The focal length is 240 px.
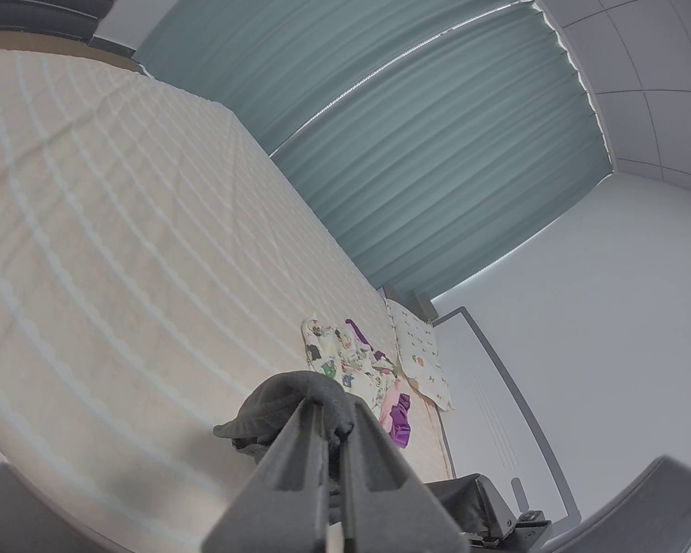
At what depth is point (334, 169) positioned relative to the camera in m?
1.578

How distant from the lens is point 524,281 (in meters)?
1.453

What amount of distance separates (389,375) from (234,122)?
1370mm

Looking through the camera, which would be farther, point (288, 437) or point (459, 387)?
point (459, 387)

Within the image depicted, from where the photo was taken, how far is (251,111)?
4.574 feet

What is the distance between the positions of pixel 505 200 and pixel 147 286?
211.4 centimetres

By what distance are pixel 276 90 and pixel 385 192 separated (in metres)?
1.055

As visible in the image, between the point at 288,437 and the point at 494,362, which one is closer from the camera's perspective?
the point at 288,437

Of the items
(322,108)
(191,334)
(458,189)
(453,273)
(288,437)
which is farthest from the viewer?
(453,273)

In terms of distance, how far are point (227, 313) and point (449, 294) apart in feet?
6.060

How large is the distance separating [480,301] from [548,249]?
685mm

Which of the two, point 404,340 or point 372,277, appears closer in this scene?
point 404,340

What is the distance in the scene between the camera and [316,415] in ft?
0.258

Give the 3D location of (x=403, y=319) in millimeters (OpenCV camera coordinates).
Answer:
(347, 256, 1401)

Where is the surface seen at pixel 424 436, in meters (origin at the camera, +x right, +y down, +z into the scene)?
(0.340, 0.670, 0.866)

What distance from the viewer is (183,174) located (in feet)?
1.582

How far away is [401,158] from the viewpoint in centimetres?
152.6

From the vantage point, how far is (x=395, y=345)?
1.189 m

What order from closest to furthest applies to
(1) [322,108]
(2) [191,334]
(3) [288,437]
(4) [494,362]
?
1. (3) [288,437]
2. (2) [191,334]
3. (4) [494,362]
4. (1) [322,108]

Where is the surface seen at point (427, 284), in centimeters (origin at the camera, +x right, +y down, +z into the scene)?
(68.8, 6.7, 196.0)

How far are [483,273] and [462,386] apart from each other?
1.013 metres

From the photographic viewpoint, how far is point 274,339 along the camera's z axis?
482 millimetres

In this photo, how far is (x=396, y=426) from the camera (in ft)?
2.092
